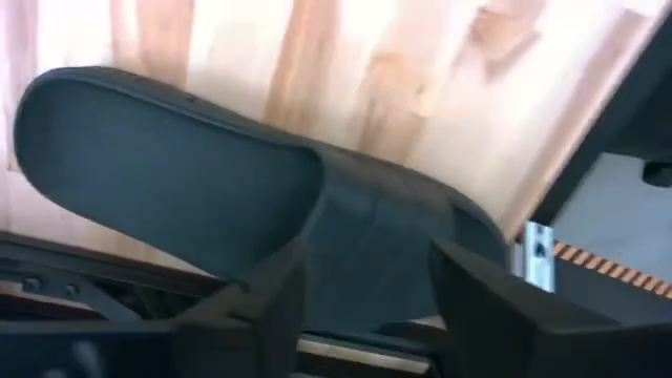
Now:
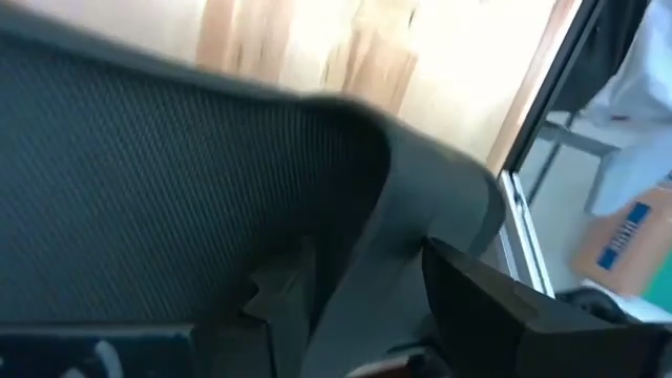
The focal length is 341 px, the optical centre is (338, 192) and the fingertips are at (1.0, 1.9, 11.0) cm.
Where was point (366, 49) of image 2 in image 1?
[381, 112]
